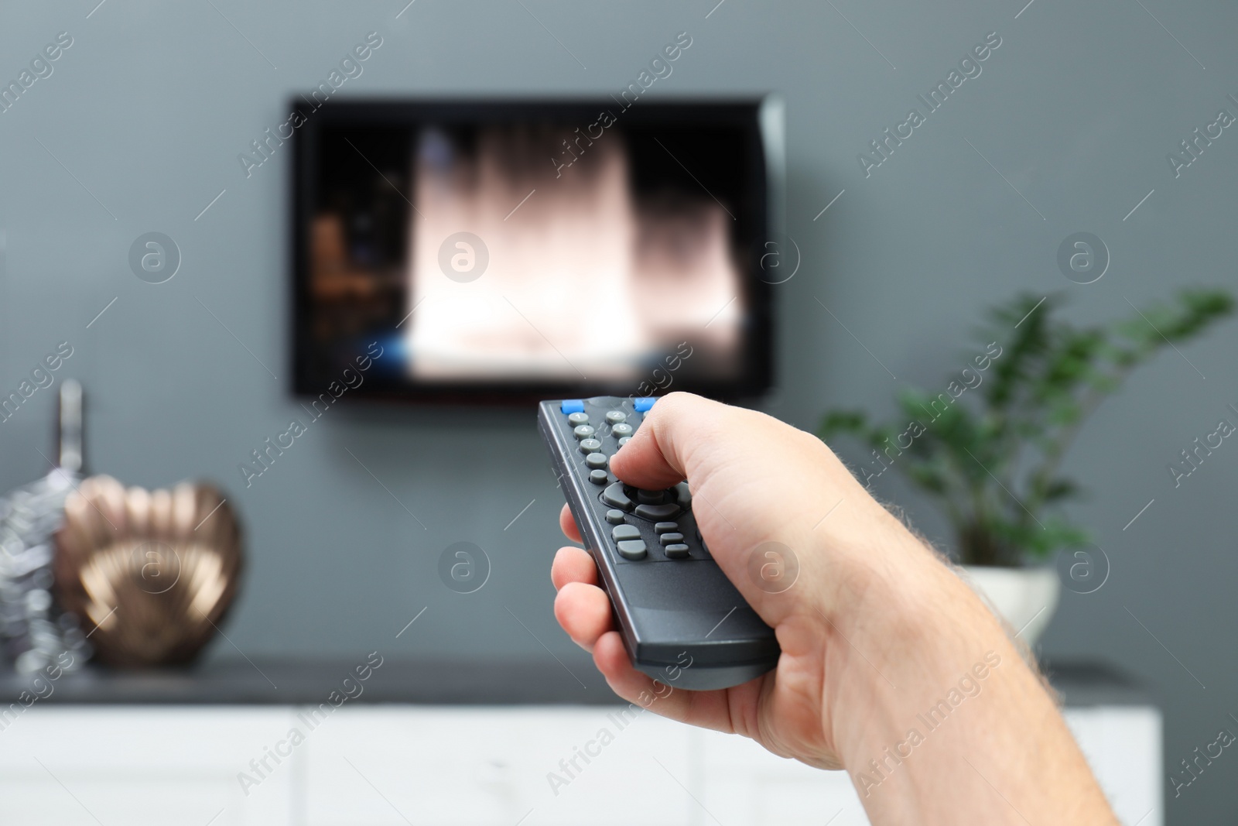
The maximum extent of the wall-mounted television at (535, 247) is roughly 0.75 m.
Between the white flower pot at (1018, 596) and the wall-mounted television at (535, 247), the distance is 0.89 m.
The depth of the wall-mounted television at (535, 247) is 1.96 m.
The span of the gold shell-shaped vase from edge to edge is 0.27 m.
